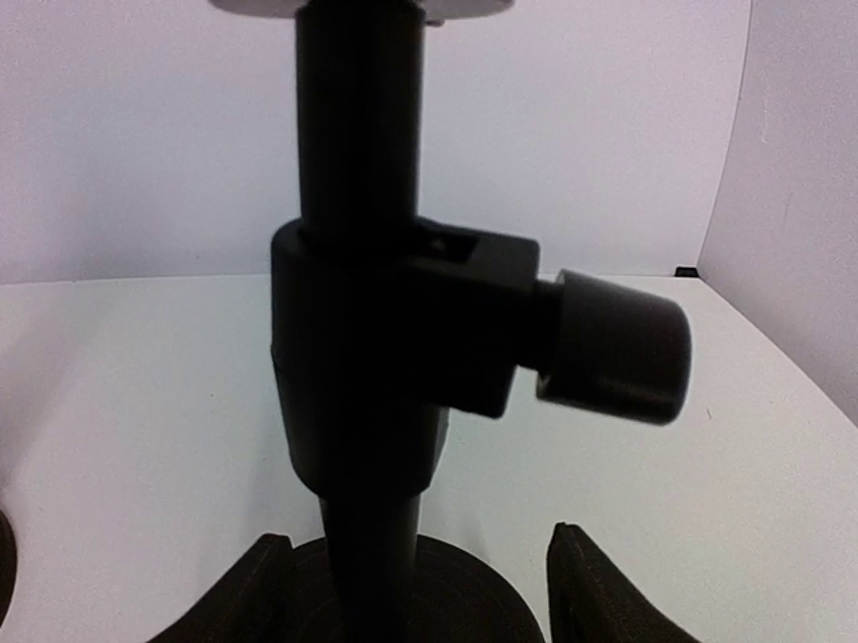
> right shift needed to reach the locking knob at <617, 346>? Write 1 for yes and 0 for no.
1
